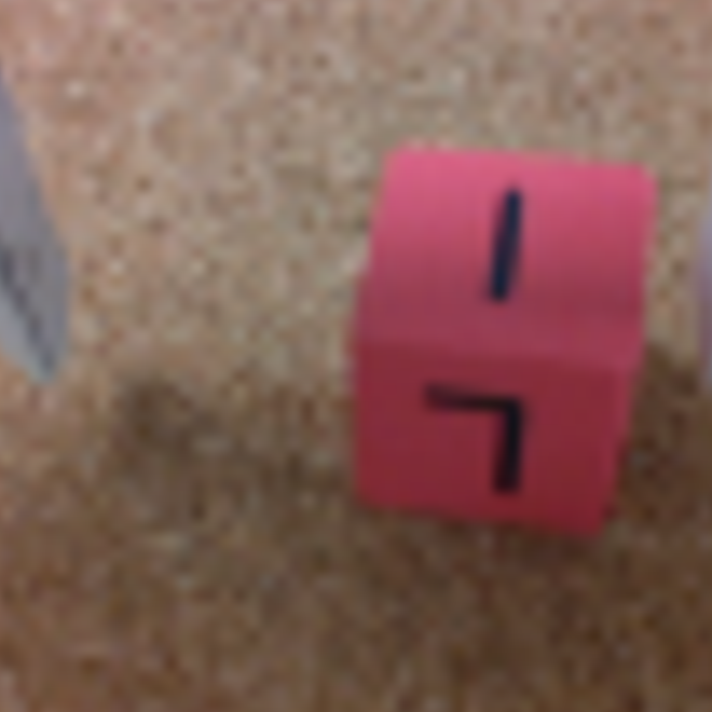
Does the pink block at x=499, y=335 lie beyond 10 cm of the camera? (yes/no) yes
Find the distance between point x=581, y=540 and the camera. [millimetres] about 190 mm
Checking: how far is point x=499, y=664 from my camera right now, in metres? about 0.179 m
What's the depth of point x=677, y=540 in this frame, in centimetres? about 19.0 cm
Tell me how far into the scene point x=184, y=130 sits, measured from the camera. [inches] about 9.6 in
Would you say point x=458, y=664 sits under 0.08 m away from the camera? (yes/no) no
